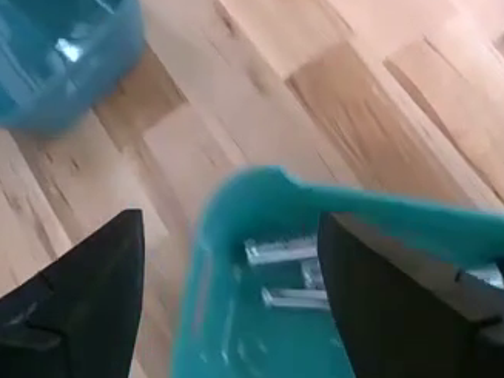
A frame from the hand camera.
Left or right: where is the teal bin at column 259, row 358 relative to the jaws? right
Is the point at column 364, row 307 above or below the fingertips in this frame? below
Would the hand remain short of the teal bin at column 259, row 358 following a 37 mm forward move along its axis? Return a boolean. true
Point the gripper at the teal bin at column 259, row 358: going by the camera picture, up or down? down
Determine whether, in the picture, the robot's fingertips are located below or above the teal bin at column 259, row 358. above
